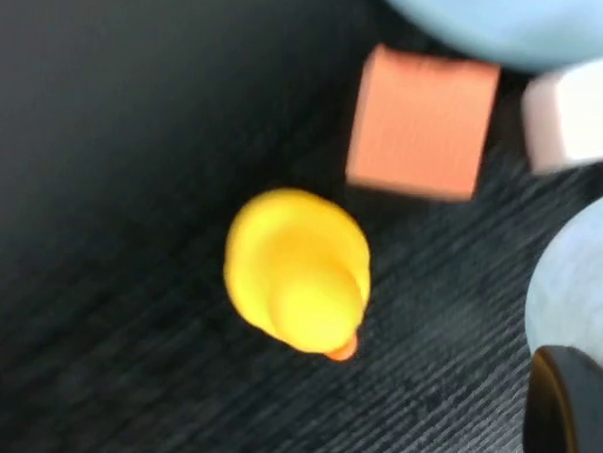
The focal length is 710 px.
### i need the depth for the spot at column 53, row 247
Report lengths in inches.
Looks like 10.5 inches.

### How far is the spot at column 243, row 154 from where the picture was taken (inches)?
It's 10.5 inches away.

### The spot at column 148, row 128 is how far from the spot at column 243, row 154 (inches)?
Approximately 1.4 inches.

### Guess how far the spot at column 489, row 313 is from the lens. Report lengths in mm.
Roughly 273 millimeters.

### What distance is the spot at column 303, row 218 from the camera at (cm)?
About 24.0 centimeters from the camera.

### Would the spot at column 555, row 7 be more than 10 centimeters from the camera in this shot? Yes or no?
yes

